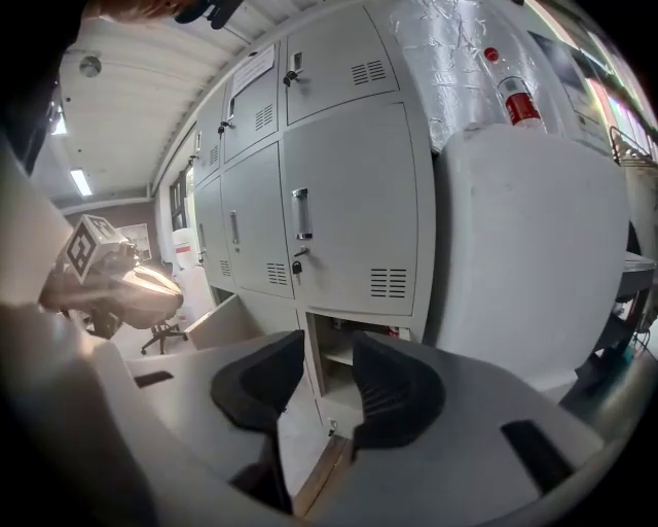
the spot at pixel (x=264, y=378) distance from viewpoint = 60 mm
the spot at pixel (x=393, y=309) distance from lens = 296 mm
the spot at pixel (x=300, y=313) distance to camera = 416 mm
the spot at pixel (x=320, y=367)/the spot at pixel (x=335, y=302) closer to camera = the spot at pixel (x=335, y=302)
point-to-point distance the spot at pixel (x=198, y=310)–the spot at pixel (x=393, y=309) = 2102 mm
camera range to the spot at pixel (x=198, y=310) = 1476 mm
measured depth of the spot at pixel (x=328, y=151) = 280 mm
